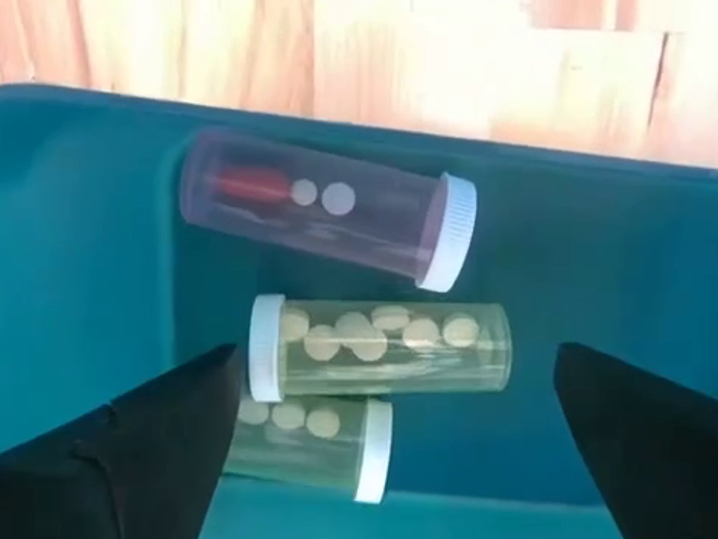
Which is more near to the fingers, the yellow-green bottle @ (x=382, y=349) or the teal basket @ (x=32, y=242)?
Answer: yellow-green bottle
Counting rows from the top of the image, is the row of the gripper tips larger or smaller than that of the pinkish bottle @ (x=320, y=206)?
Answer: larger
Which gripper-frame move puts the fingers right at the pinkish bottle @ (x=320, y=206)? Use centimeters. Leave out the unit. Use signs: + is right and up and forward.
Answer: -1.8, 3.1, 1.6
